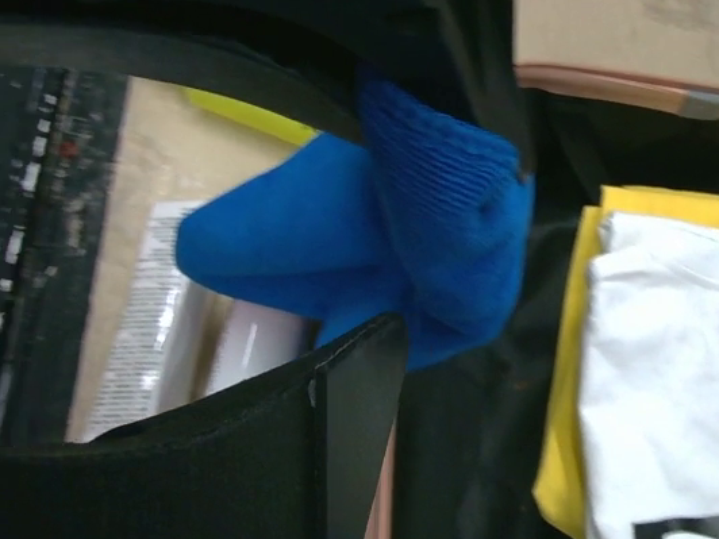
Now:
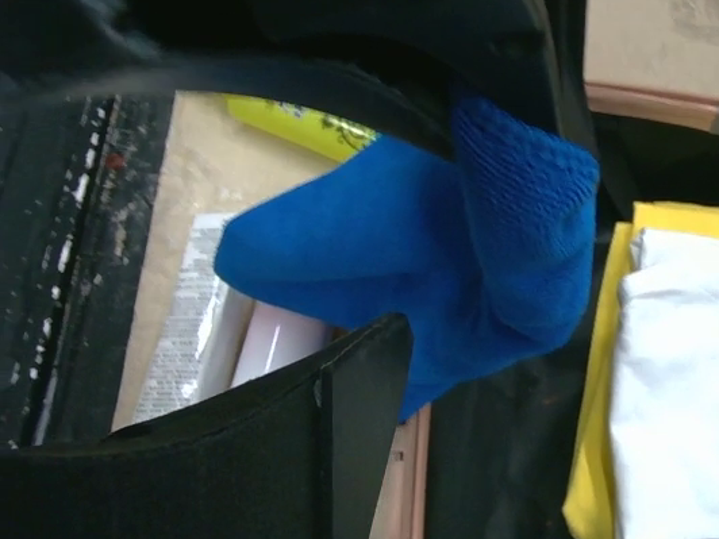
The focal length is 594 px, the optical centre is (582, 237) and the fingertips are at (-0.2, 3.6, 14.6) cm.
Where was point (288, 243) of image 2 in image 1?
[242, 238]
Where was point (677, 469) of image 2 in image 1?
[646, 449]
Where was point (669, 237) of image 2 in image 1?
[638, 220]
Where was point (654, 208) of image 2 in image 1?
[623, 192]
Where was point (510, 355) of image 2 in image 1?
[445, 348]
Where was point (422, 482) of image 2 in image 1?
[390, 467]
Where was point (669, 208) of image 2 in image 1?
[638, 192]
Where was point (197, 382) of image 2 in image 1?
[159, 374]
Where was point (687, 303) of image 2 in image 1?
[655, 285]
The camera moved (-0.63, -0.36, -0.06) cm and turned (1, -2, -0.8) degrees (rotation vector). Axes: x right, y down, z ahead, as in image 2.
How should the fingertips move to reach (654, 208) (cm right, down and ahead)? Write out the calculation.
Same point in image 1: (623, 192)
Lens distortion: small
With the camera's turn undone = (623, 192) rotated by (-1, 2, 0.8) degrees = (644, 203)
Shift in x = 644 − 654 = -10 px
Pixels from centre = 644 − 582 = 62 px
Depth = (focal length × move right − pixels from centre × move ahead) ÷ shift = (594 × (-0.63) − 62 × (-0.06)) ÷ (-10) = (-374.22 − (-3.72)) ÷ (-10) = -370.5 ÷ (-10) = 37.0 cm
Right of the camera = (x − centre x) × depth ÷ focal length = (654 − 582) × 37.0 ÷ 594 = 4.5 cm
Down from the camera = (y − centre y) × depth ÷ focal length = (208 − 237) × 37.0 ÷ 594 = -1.8 cm
Offset = (right, down, depth) − fingertips = (4.5, -1.8, 37.0) − (-0.2, 3.6, 14.6) = (4.7, -5.4, 22.4) cm
If I closed now, would that point be between the fingertips? no
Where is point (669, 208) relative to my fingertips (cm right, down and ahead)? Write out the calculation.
Same point in image 1: (638, 192)
Lens distortion: small
With the camera's turn undone = (638, 192) rotated by (-1, 2, 0.8) degrees = (659, 203)
Shift in x = 659 − 669 = -10 px
Pixels from centre = 659 − 582 = 77 px
Depth = (focal length × move right − pixels from centre × move ahead) ÷ shift = (594 × (-0.63) − 77 × (-0.06)) ÷ (-10) = (-374.22 − (-4.62)) ÷ (-10) = -369.6 ÷ (-10) = 37.0 cm
Right of the camera = (x − centre x) × depth ÷ focal length = (669 − 582) × 37.0 ÷ 594 = 5.4 cm
Down from the camera = (y − centre y) × depth ÷ focal length = (208 − 237) × 37.0 ÷ 594 = -1.8 cm
Offset = (right, down, depth) − fingertips = (5.4, -1.8, 37.0) − (-0.2, 3.6, 14.6) = (5.6, -5.4, 22.4) cm
If I closed now, would that point be between the fingertips? no
